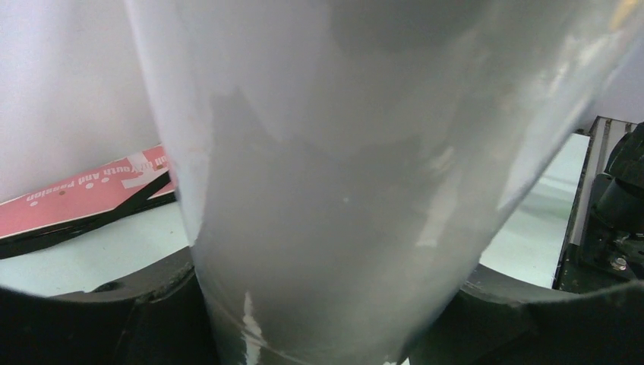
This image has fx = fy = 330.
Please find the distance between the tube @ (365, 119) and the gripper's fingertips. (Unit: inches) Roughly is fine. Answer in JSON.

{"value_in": 4}

